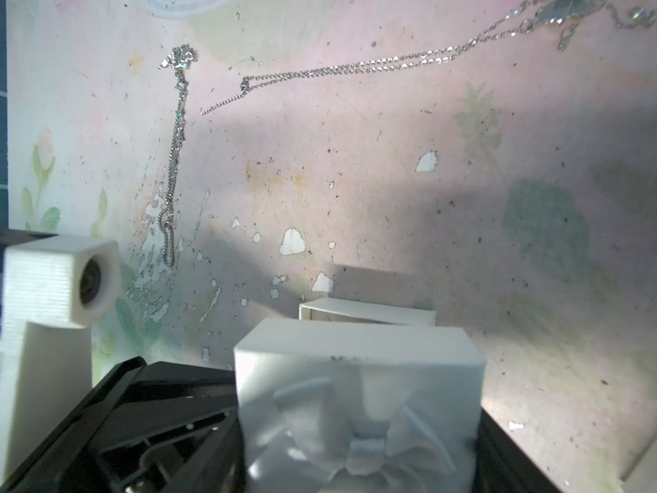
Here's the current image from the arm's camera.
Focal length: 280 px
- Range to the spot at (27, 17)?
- 38.5 centimetres.
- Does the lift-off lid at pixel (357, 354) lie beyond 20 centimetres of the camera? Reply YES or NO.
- NO.
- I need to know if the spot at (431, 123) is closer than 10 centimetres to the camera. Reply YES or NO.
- NO.
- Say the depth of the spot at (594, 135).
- 11.8 centimetres.
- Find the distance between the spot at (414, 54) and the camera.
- 15.7 centimetres.
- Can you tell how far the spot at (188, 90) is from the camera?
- 24.7 centimetres.
